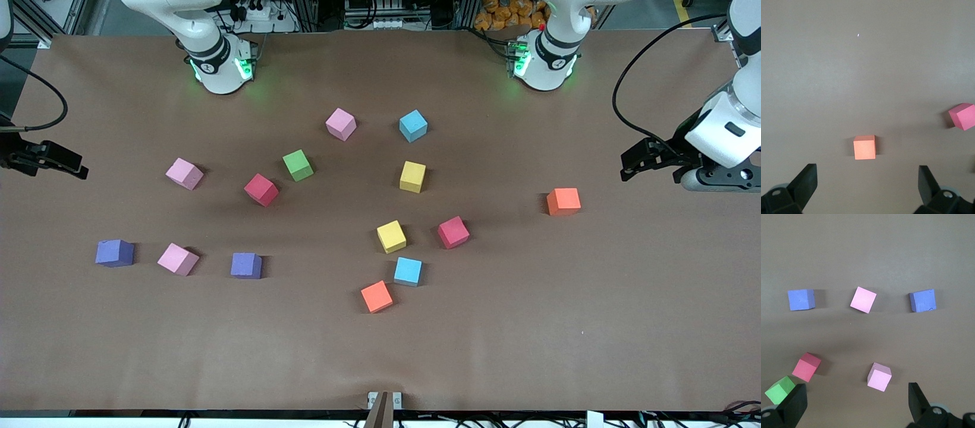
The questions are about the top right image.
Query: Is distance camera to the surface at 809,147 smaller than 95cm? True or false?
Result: true
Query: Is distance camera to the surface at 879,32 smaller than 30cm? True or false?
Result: false
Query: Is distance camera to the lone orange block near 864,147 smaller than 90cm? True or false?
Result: true
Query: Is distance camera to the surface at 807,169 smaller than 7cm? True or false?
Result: false
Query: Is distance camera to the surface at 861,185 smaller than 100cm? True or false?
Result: true
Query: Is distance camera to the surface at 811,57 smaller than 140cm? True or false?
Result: true
